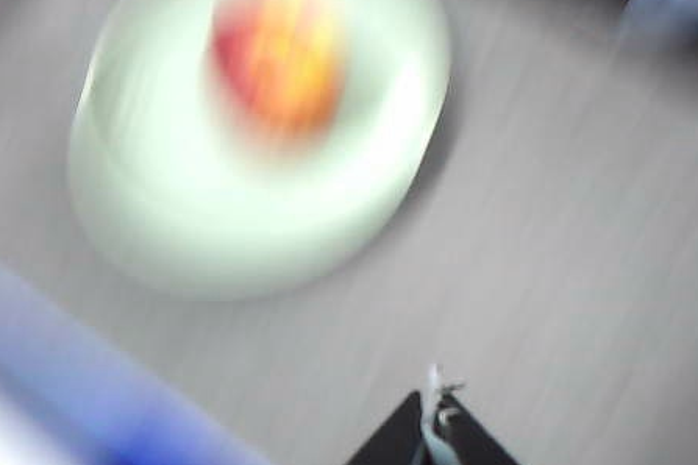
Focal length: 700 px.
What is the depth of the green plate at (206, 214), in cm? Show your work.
Real size ≈ 19.8 cm
Edges: (95, 48), (417, 165)
Size in pixels = √((417 − 95)² + (165 − 48)²) = 343 px
Depth = focal length × real size ÷ size in pixels = 700 × 19.8 ÷ 343 = 40.4 cm
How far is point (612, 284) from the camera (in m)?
0.380
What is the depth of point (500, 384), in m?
0.359
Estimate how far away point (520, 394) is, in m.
0.357
